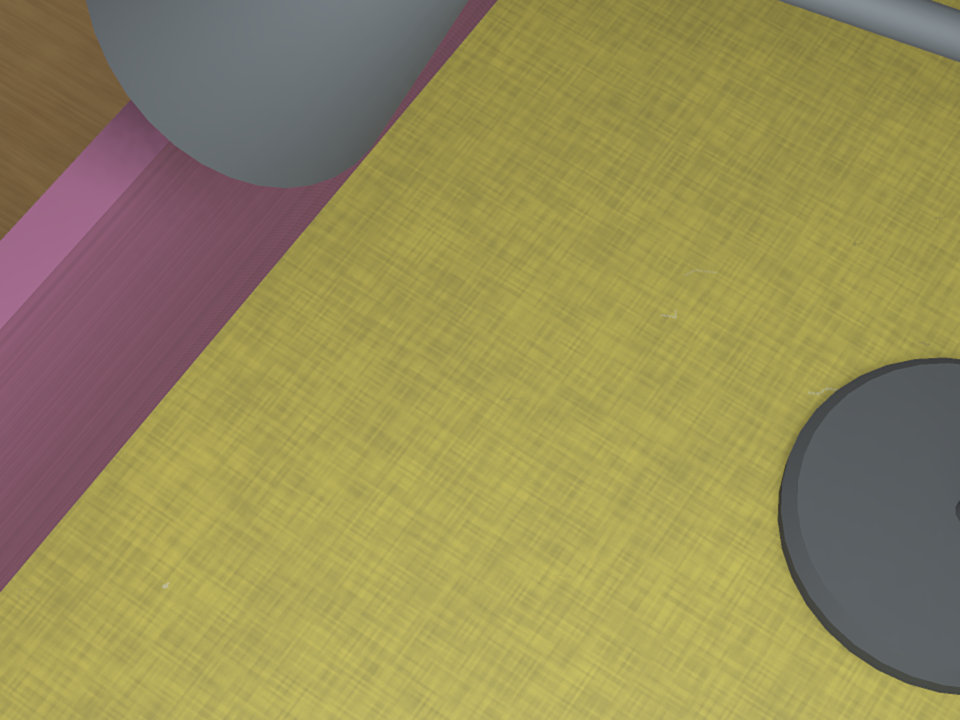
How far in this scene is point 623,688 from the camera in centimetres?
70.6

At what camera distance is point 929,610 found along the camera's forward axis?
70.3 centimetres

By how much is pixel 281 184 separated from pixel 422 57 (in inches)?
2.05

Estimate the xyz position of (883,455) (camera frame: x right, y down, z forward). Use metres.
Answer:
(0.145, 0.034, 0.730)

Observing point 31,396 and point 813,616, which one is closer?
point 31,396

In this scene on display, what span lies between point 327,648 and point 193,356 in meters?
0.125

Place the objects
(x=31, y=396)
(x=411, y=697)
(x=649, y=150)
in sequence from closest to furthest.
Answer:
(x=31, y=396) → (x=411, y=697) → (x=649, y=150)

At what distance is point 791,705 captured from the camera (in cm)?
70.5

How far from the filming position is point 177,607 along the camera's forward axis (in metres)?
0.716

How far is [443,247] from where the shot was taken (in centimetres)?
78.7

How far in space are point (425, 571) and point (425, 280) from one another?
0.392 ft

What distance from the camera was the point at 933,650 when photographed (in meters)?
0.696

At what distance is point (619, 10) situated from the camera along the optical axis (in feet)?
2.760

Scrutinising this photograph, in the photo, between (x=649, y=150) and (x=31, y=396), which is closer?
(x=31, y=396)

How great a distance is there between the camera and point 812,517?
718 millimetres

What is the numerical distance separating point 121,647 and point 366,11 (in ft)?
1.009

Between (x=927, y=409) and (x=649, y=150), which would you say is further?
(x=649, y=150)

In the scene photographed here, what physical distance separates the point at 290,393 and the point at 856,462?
20.9 cm

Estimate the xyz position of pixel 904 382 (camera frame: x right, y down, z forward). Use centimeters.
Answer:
(15.5, 0.8, 74.4)

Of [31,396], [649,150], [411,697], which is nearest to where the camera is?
[31,396]

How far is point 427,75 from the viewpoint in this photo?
32.16 inches

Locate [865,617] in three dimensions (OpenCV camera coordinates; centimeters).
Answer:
(13.3, 8.9, 70.1)

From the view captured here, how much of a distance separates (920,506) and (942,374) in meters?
0.054
